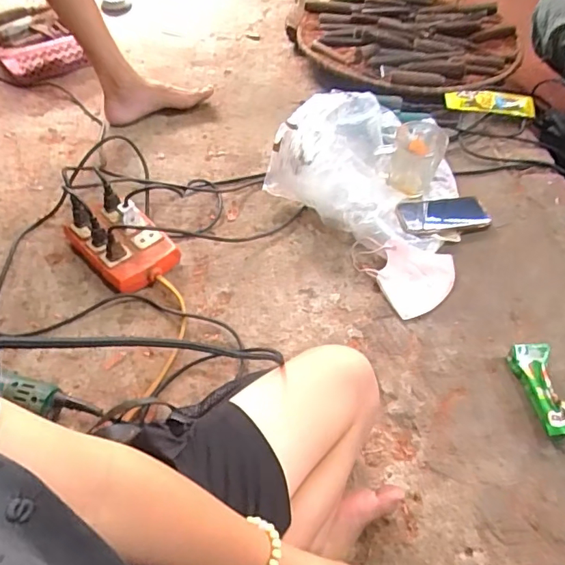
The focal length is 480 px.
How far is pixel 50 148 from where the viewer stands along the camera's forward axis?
901mm

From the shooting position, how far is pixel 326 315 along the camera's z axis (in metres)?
0.68

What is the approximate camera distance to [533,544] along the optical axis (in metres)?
0.49

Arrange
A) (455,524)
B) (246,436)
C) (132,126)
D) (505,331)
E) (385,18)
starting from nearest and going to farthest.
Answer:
(246,436)
(455,524)
(505,331)
(132,126)
(385,18)

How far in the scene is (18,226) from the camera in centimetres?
77.4

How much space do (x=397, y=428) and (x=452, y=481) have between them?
8.4 centimetres

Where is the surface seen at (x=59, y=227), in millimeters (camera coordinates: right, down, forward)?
(-358, -89, 770)

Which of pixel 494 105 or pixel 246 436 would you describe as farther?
pixel 494 105

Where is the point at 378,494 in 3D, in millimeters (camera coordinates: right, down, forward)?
(94, 208, 460)

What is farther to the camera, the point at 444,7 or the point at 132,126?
the point at 444,7

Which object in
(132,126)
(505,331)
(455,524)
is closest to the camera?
(455,524)

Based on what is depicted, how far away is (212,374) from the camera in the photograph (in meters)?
0.62

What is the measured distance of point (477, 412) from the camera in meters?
0.58

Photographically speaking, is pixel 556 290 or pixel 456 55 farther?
pixel 456 55

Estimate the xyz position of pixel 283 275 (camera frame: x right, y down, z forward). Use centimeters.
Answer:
(0.1, -1.0, 72.3)

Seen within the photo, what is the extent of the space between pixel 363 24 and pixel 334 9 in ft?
0.33

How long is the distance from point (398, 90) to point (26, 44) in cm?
80.0

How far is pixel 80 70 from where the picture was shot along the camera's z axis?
102.9cm

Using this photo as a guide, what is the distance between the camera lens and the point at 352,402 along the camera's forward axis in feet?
1.46

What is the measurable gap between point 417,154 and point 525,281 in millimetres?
271

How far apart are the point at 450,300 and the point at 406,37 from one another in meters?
0.63

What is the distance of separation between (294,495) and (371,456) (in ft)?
0.59

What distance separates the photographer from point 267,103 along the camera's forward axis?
1007 mm
